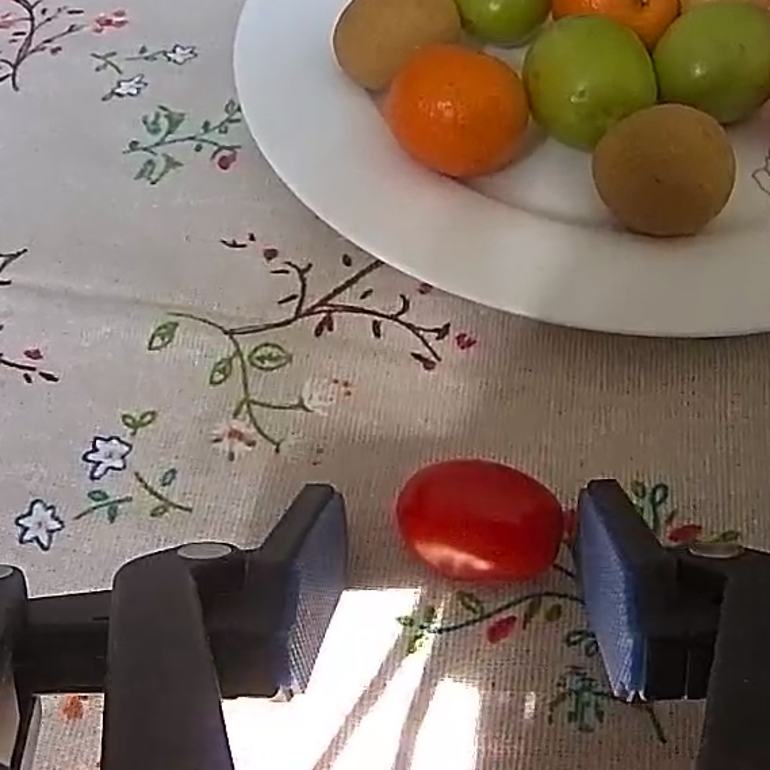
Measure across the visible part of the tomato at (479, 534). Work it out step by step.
Actual span ≈ 2.0 cm
Edges: (479, 460), (479, 581)
Span in pixels = 581 − 460 = 121 px
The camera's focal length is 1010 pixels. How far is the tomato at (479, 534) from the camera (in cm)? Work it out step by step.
Distance = focal length × actual span / span in pixels = 1010 × 2.0 / 121 = 16.7 cm
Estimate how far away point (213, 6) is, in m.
0.28
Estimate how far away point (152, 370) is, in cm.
19.3
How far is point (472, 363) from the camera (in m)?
0.20
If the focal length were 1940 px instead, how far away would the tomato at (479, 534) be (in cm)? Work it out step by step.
Distance = focal length × actual span / span in pixels = 1940 × 2.0 / 121 = 32.1 cm
